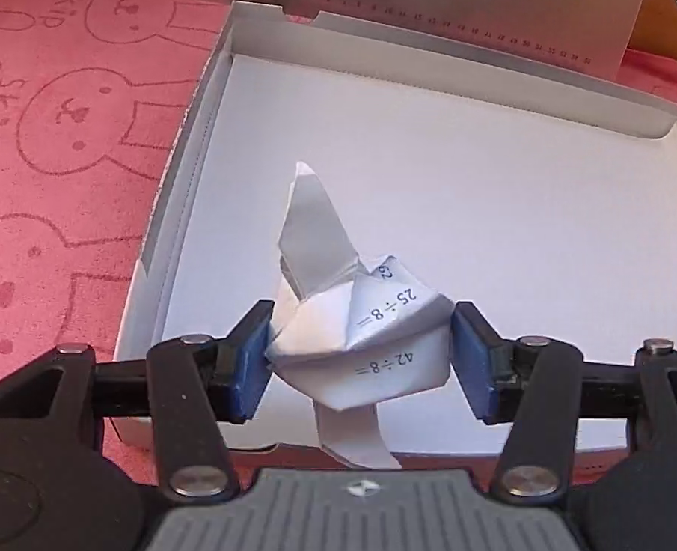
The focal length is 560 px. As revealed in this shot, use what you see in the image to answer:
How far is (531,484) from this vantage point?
63mm

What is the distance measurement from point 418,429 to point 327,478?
132 millimetres

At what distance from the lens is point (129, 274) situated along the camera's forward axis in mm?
207

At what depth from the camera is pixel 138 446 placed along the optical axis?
16.7cm

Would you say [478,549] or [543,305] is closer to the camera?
[478,549]

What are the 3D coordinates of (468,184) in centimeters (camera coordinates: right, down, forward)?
(6.4, -4.4, 26.7)

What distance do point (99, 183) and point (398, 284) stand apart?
0.155 meters

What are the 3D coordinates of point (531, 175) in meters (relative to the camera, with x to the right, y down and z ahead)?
(0.102, -0.051, 0.281)

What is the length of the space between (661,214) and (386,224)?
0.171 metres

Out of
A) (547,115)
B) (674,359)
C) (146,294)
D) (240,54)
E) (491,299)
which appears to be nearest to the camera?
(674,359)

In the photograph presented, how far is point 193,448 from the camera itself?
0.236 ft

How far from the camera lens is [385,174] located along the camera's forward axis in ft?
0.855

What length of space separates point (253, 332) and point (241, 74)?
197mm

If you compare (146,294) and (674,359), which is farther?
(146,294)

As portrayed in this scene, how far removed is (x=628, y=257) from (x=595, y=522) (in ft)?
0.792

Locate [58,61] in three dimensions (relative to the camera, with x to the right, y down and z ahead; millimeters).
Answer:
(-156, -111, 264)

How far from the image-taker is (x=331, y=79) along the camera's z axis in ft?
0.961

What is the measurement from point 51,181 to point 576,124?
0.297m

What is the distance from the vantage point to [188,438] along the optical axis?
7.5 cm

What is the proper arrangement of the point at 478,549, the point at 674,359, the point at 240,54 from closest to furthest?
the point at 478,549 → the point at 674,359 → the point at 240,54

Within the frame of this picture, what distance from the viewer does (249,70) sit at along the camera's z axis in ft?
0.923

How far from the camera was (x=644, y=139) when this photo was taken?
12.79 inches

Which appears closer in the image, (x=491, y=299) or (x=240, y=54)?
(x=491, y=299)
